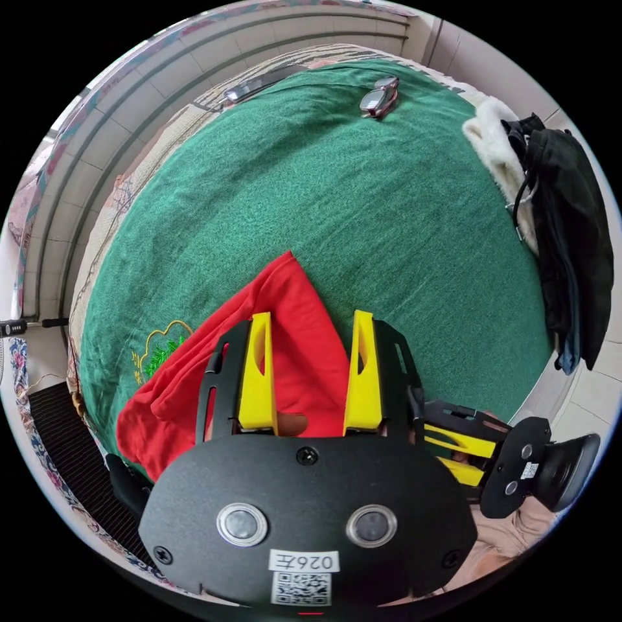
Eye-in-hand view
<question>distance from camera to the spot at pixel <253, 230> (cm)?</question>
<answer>18.7 centimeters.</answer>
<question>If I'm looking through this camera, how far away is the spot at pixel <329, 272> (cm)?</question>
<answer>18.4 centimeters.</answer>
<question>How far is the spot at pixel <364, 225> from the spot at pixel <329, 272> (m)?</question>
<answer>0.065 meters.</answer>
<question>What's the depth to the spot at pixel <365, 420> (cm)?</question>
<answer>6.3 centimeters.</answer>
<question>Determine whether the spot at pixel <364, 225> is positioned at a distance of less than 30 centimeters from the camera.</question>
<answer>Yep.</answer>
